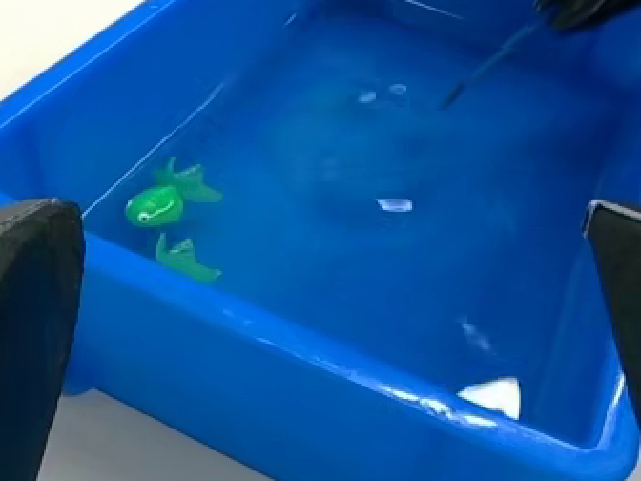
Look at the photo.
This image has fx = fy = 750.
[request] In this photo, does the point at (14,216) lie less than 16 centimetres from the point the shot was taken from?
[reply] yep
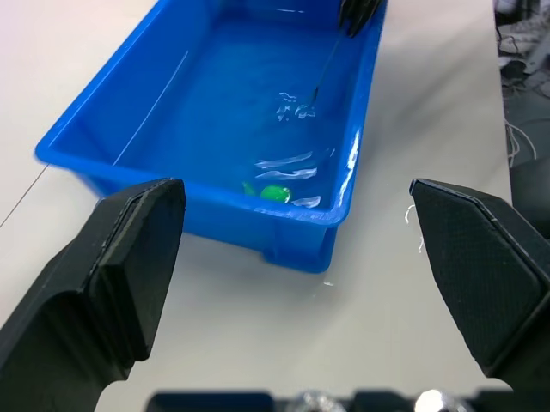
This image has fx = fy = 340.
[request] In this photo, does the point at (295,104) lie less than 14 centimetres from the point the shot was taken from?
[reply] nope
